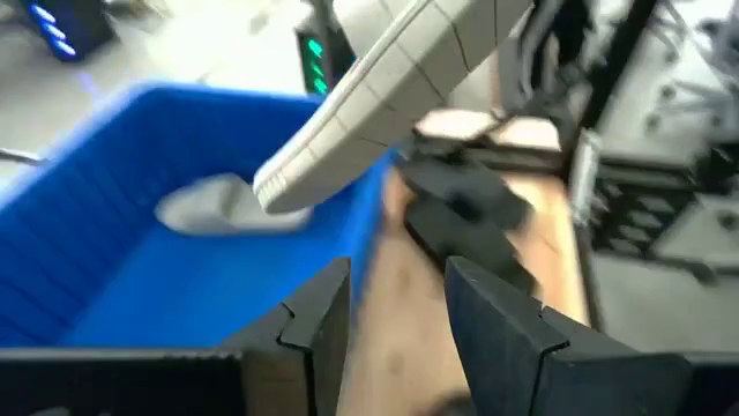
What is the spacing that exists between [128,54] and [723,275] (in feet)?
12.888

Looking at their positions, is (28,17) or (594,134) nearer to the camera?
(594,134)

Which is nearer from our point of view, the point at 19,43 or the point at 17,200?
the point at 17,200

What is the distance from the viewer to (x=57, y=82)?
2.657 meters

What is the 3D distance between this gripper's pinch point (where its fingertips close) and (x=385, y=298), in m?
0.461

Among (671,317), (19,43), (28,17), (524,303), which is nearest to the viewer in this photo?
(524,303)

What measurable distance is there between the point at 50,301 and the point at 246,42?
3021 millimetres

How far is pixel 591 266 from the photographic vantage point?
1.908ft

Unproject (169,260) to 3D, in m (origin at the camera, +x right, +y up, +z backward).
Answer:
(-0.331, -0.081, -0.608)

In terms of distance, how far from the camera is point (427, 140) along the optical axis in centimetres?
74.3

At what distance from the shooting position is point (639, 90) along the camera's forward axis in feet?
8.059

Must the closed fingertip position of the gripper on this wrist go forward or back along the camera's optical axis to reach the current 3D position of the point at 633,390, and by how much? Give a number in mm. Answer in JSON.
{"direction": "back", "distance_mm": 67}

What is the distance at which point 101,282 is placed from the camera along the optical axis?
1.832 feet

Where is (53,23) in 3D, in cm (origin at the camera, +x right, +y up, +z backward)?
(-225.9, 133.1, -263.3)

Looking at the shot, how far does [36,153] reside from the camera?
2133 mm

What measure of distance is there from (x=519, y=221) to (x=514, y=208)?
2.5 centimetres

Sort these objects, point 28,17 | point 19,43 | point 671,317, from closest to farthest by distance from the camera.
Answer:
point 671,317 < point 28,17 < point 19,43

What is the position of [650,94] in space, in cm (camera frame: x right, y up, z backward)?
(183.0, 76.7, -242.8)

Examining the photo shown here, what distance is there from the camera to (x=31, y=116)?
2.384 meters

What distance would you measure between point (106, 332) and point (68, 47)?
10.566 ft

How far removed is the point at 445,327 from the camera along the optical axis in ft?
1.723

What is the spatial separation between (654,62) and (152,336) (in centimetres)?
343.4

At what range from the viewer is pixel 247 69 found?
8.985ft

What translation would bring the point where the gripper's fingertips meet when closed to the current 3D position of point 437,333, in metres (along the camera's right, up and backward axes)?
(0.080, -0.151, -0.409)

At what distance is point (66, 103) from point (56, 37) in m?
0.635

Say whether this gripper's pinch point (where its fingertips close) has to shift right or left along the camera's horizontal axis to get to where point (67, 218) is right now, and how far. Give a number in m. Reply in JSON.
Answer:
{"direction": "left", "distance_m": 0.418}
